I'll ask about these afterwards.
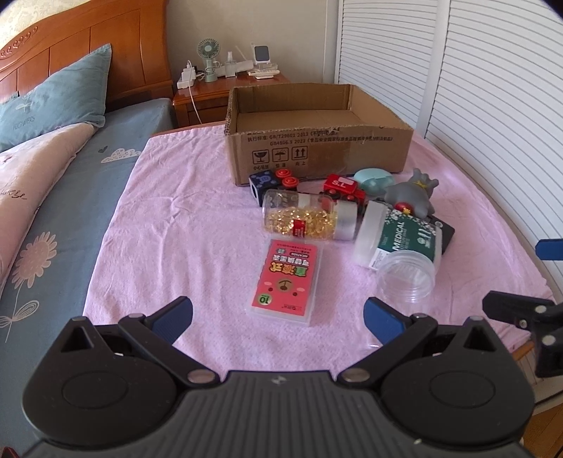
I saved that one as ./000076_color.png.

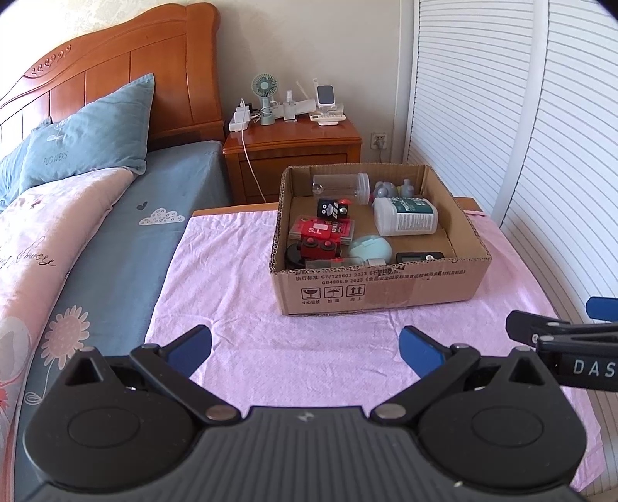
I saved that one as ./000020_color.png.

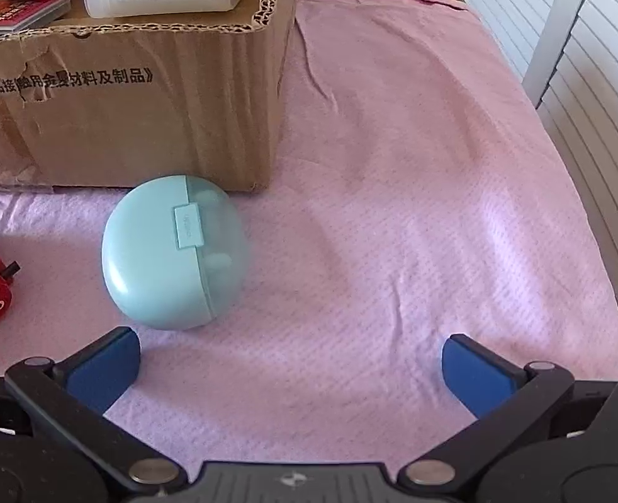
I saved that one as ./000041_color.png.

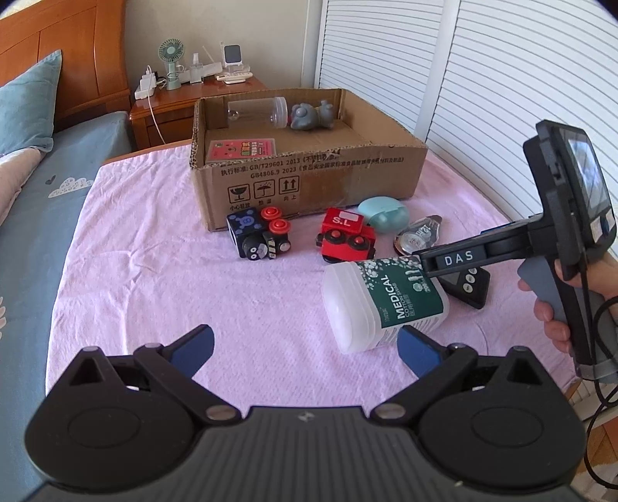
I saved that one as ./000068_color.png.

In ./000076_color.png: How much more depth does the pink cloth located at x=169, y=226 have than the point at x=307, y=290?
7.3 cm.
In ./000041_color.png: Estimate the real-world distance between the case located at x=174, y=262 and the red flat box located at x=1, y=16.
22.3 cm.
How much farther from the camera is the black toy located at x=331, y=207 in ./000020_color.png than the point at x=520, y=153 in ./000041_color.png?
19.7 cm.
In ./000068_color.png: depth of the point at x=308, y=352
20.6 cm.
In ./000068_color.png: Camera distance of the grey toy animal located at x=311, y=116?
40.1 cm.
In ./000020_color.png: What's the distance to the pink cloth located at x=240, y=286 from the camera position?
37.8 cm.
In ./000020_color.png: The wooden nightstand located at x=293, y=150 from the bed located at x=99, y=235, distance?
66.3 cm.
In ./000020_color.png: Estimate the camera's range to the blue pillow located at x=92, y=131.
73.7 cm.
